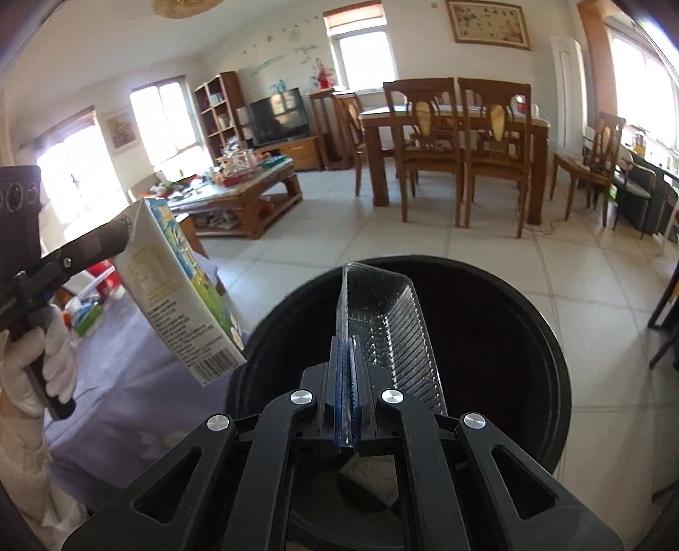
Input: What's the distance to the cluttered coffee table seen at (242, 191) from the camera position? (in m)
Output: Estimated at 1.784 meters.
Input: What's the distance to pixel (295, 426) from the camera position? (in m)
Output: Estimated at 0.068 meters.
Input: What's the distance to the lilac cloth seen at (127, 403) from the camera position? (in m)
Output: Estimated at 0.208 meters.
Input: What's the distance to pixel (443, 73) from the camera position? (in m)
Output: Estimated at 2.198 meters.
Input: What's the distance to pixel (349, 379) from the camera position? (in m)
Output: Estimated at 0.095 meters.
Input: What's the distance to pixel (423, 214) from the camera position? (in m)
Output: Estimated at 1.845 meters.
